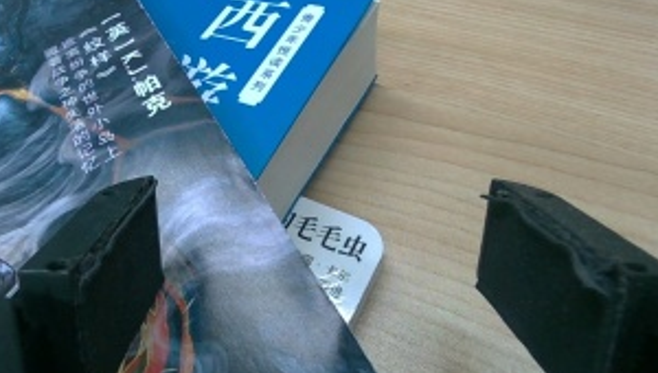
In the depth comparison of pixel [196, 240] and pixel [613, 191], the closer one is pixel [196, 240].
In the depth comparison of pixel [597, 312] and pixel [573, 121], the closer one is pixel [597, 312].
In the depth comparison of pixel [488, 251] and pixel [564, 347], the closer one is pixel [564, 347].
